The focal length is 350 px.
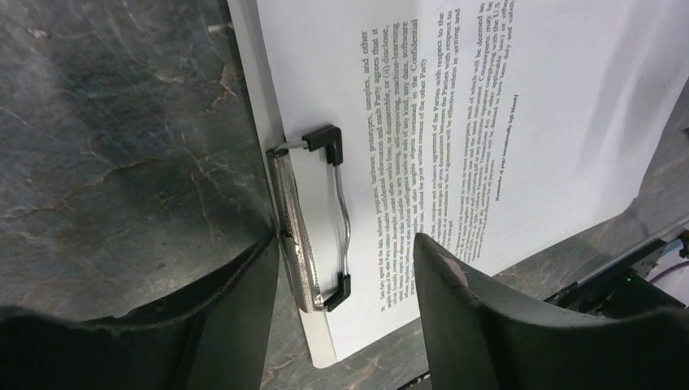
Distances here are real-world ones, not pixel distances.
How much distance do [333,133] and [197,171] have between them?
50mm

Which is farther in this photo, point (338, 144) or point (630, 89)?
point (630, 89)

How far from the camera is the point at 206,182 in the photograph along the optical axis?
0.124 metres

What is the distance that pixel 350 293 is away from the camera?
0.193 metres

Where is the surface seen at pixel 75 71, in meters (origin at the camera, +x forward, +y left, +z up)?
(0.092, 0.073, 0.033)

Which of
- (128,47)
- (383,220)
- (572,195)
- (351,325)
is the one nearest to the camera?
(128,47)

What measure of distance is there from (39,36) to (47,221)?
0.054 m

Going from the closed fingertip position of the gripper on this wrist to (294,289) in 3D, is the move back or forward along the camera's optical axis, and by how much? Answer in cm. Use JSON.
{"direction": "forward", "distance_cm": 2.3}

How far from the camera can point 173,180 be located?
119 mm

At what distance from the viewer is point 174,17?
9.6 centimetres

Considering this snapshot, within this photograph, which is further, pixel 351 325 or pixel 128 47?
pixel 351 325

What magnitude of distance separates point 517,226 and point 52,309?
0.257m

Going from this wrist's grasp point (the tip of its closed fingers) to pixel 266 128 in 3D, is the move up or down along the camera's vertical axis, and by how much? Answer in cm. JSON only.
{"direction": "up", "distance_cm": 4.2}

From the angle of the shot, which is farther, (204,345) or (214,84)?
(214,84)

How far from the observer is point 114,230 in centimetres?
11.7

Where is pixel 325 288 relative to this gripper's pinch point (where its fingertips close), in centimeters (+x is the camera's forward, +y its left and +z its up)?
(2.8, 1.1, -2.8)

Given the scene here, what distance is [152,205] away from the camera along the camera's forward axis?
0.119 m

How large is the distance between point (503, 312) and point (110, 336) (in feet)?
0.212

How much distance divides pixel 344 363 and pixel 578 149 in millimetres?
214

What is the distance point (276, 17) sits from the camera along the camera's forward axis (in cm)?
10.8

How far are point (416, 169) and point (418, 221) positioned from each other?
0.033 meters

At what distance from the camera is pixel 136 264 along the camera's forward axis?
5.01 inches

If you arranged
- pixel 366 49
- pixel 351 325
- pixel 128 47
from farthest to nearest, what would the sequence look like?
1. pixel 351 325
2. pixel 366 49
3. pixel 128 47

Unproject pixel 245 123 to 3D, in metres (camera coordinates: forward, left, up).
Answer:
(0.121, 0.036, 0.025)

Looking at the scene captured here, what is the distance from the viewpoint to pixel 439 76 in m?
0.149

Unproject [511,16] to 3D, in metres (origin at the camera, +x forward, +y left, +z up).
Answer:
(0.152, -0.070, 0.078)

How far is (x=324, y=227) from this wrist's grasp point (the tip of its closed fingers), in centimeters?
1.4
